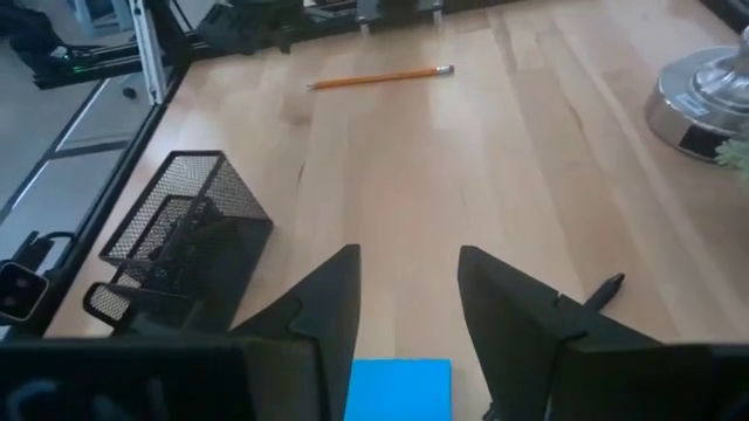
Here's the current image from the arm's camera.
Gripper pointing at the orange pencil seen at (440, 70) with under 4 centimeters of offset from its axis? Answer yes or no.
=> no
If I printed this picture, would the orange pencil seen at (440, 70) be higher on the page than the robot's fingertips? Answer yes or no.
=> Yes.
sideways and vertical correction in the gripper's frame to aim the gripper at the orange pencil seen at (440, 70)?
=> Move 7.5 centimeters right and 5.4 centimeters up.
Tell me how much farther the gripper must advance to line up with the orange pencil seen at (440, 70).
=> 43.0 centimeters or so.
